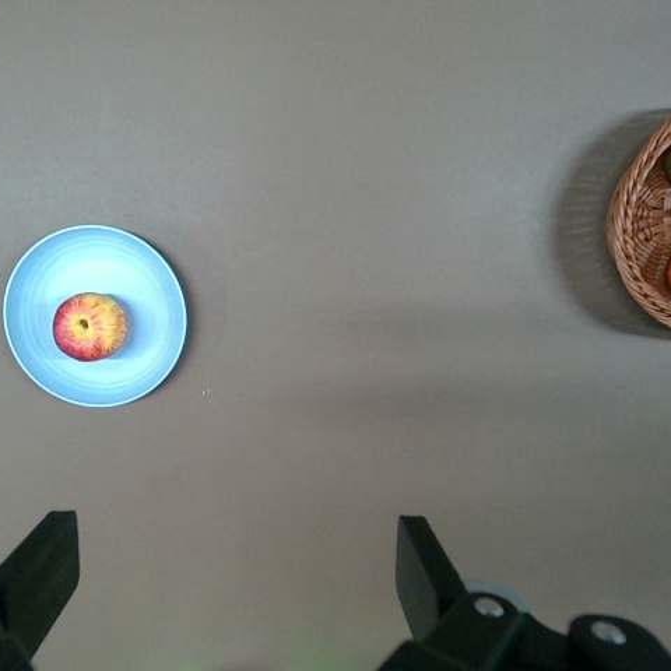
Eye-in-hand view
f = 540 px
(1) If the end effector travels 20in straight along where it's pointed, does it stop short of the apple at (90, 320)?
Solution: Nope
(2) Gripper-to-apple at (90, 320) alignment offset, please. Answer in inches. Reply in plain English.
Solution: 6.9in to the left and 1.9in up to line up with the apple at (90, 320).
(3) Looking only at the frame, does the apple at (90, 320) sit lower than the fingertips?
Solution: Nope.
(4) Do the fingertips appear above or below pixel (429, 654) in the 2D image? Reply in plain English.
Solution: In the 2D image, the fingertips are above pixel (429, 654).
